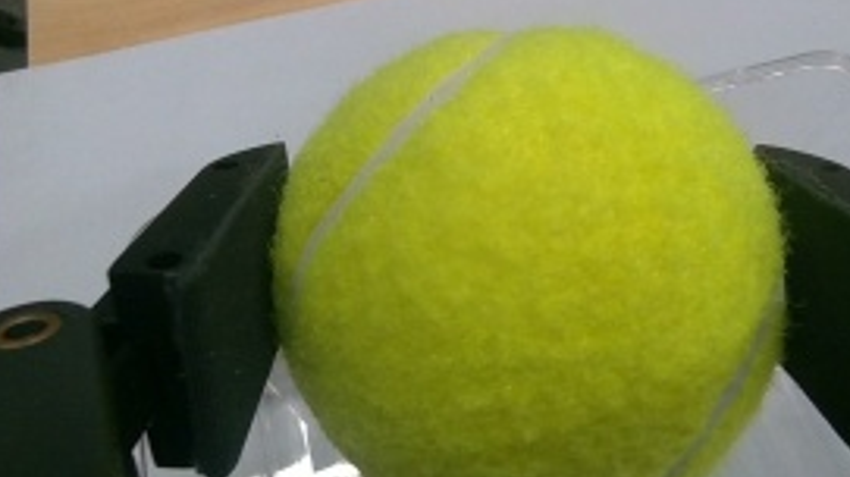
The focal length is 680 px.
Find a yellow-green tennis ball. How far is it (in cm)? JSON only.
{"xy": [531, 243], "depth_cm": 7.6}
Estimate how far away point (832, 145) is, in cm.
22.0
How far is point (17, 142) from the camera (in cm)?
22.7
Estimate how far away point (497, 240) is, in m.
0.077
